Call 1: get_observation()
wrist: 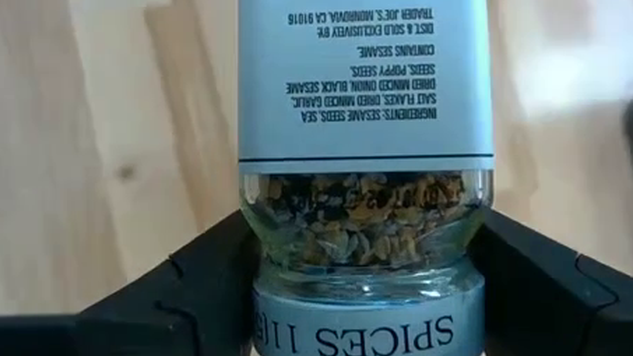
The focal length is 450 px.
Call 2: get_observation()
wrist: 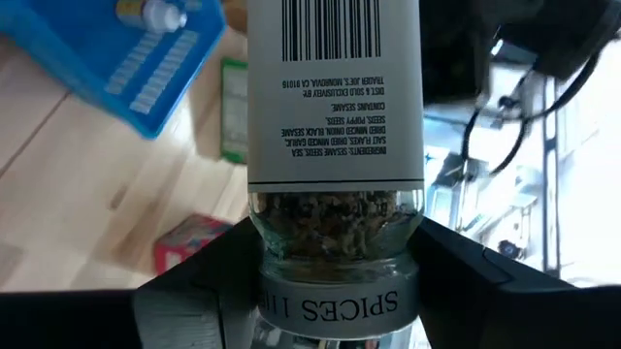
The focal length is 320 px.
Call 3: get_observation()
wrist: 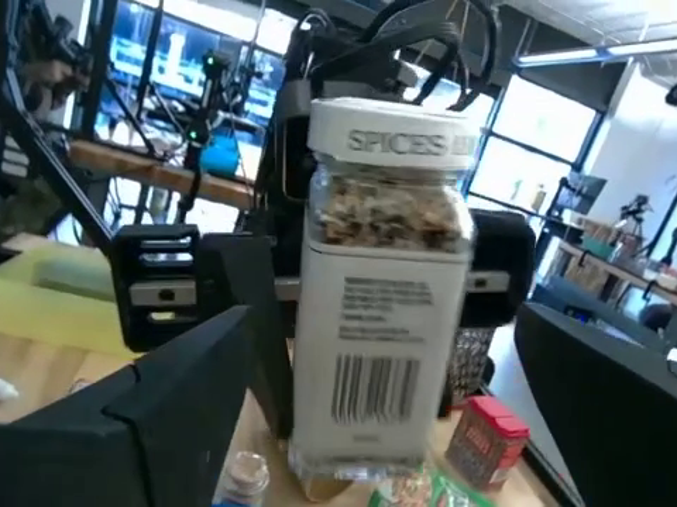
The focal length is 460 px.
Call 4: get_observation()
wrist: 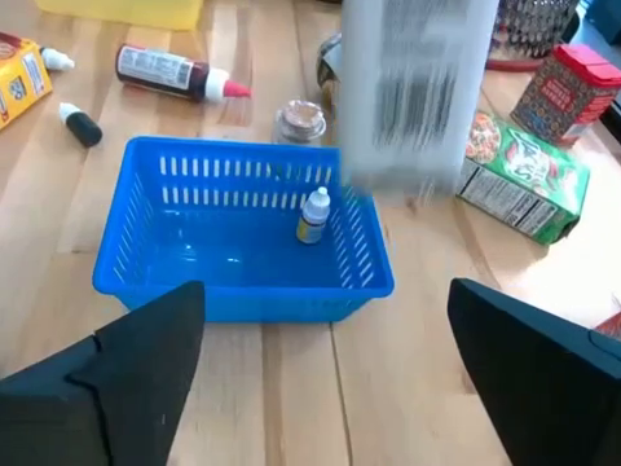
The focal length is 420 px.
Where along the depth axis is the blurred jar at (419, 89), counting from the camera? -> 14.2 cm or so.
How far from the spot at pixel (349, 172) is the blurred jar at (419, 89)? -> My estimate is 3.8 cm.
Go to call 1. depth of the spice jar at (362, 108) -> Estimated at 6.9 cm.
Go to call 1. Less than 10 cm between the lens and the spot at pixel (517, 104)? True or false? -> False.
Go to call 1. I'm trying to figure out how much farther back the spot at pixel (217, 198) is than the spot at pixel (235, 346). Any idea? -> Something like 13.5 cm.
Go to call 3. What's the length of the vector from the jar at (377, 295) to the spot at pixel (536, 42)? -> My estimate is 467.5 cm.
